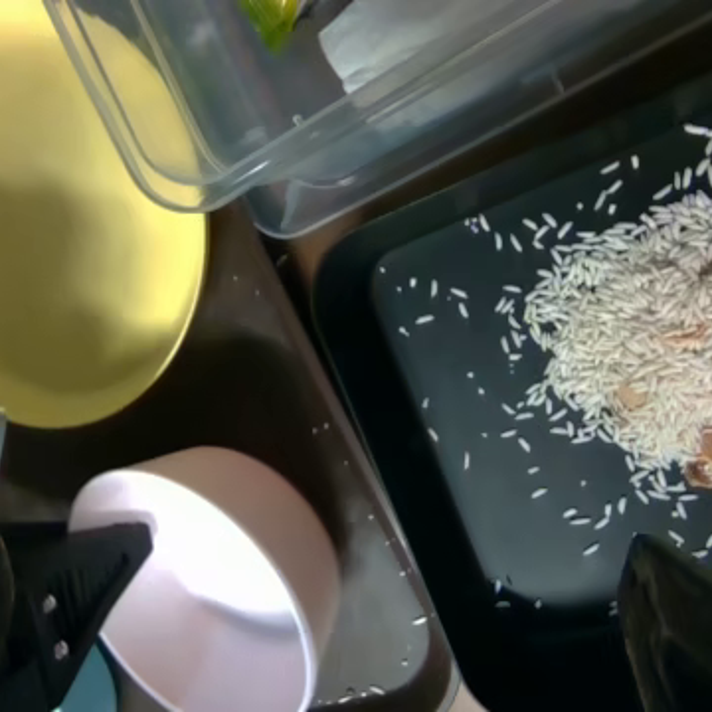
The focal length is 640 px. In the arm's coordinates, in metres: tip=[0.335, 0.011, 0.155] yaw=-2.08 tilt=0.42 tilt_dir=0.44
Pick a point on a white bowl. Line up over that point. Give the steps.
White bowl: pixel (218, 625)
Spot straight below the gripper: (456, 371)
Gap right in the picture ≈ -0.098 m
Gap up in the picture ≈ -0.124 m
Picture right, in the arm's axes = (cos(yaw), sin(yaw)) = (cos(-2.08), sin(-2.08)) = (-0.487, -0.873)
Picture up, in the arm's axes = (-sin(yaw), cos(yaw)) = (0.873, -0.487)
Move = gap right × picture right + gap up × picture up = -0.098 × (-0.487, -0.873) + (-0.124) × (0.873, -0.487) = (-0.061, 0.146) m
Goal = tip + move = (0.335, 0.011) + (-0.061, 0.146) = (0.274, 0.157) m
Length of the move = √((-0.061)² + 0.146²) = 0.158 m
Already lined up (within 0.02 m)? 0.158 ≥ 0.02, so no
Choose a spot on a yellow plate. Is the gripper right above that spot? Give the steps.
Yellow plate: pixel (42, 267)
Spot straight below the gripper: (456, 371)
Gap right in the picture ≈ -0.195 m
Gap up in the picture ≈ 0.035 m
Picture right, in the arm's axes = (cos(yaw), sin(yaw)) = (cos(-2.08), sin(-2.08)) = (-0.487, -0.873)
Picture up, in the arm's axes = (-sin(yaw), cos(yaw)) = (0.873, -0.487)
Move = gap right × picture right + gap up × picture up = -0.195 × (-0.487, -0.873) + 0.035 × (0.873, -0.487) = (0.126, 0.153) m
Goal = tip + move = (0.335, 0.011) + (0.126, 0.153) = (0.461, 0.164) m
Length of the move = √(0.126² + 0.153²) = 0.198 m
Lined up (within 0.02 m)? 0.198 ≥ 0.02, so no
